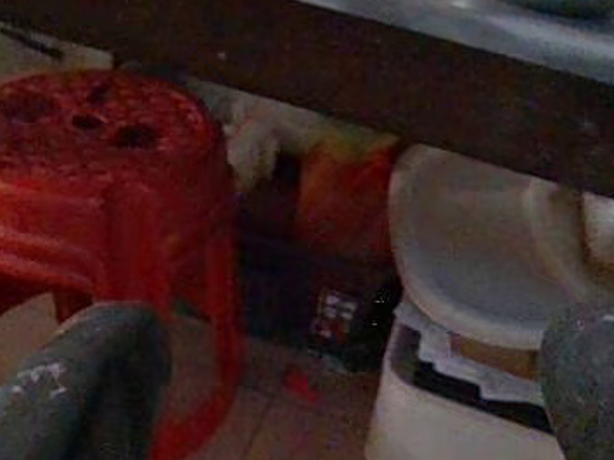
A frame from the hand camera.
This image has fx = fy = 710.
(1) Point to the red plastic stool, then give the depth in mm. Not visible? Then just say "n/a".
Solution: (82,201), 655 millimeters
